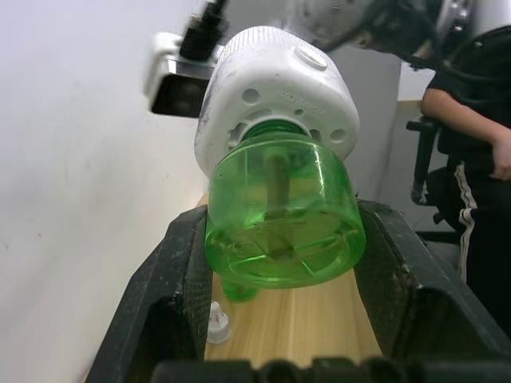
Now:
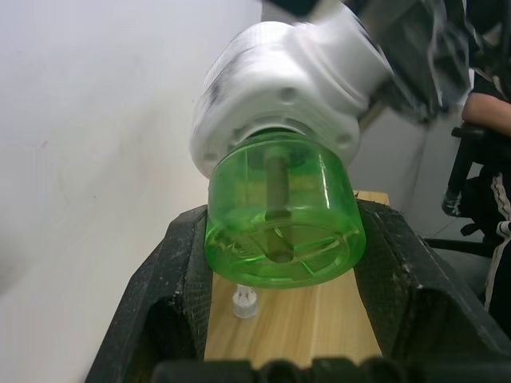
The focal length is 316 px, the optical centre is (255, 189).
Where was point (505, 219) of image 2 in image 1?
[466, 205]
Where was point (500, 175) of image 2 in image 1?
[462, 163]
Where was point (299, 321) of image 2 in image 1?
[273, 337]
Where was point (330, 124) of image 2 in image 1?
moved
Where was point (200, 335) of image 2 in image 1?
on the gripper
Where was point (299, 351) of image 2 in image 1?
hidden
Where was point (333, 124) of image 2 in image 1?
moved
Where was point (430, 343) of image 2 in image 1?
on the gripper
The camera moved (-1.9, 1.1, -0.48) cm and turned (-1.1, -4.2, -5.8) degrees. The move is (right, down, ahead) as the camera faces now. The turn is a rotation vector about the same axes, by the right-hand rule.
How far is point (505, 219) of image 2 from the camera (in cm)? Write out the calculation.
Match in image 1: (466, 205)
Lens distortion: too large to triangulate
Estimated depth: about 89.5 cm
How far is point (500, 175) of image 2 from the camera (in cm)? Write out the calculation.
Match in image 1: (462, 163)
Lens distortion: small
Without the rotation = (462, 163) rotated by (1.1, 4.2, 5.8) degrees = (499, 179)
Shift in y = 179 - 175 = 4 px, too small to triangulate
Estimated depth: about 90.7 cm
